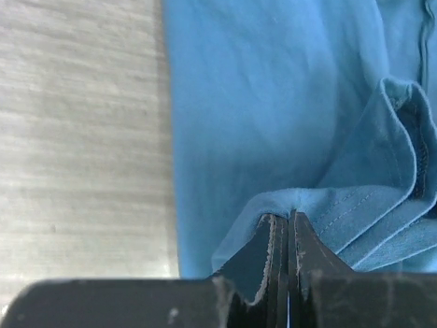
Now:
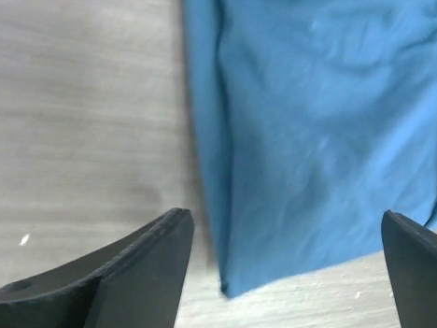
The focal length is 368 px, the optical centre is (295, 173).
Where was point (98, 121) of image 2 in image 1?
[81, 194]
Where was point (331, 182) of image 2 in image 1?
hidden
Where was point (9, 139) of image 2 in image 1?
out of view
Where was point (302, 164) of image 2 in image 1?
hidden
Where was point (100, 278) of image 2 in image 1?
on the gripper
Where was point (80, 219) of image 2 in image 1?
hidden
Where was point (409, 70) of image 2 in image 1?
hidden
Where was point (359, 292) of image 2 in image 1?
out of view
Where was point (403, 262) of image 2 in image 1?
on the gripper
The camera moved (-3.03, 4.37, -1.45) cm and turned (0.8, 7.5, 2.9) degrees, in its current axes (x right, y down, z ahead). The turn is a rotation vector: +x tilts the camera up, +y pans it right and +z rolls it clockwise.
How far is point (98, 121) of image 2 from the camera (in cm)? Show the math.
Match in image 1: (81, 194)
Lens distortion: small
Corrected for the turn = (81, 194) rotated by (-0.8, -7.5, -2.9) degrees = (12, 214)
Shift in y = 214 − 121 = 93 px
Pixels from centre = 214 − 173 = 41 px
Depth = (focal length × move down − pixels from centre × move ahead) ÷ shift = (368 × 4.37 − 41 × (-1.45)) ÷ 93 = (1608.16 − (-59.45)) ÷ 93 = 1667.61 ÷ 93 = 17.9 cm
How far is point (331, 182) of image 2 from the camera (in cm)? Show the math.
Match in image 1: hidden, so can't triangulate
Depth by eye ≈ 20.5 cm
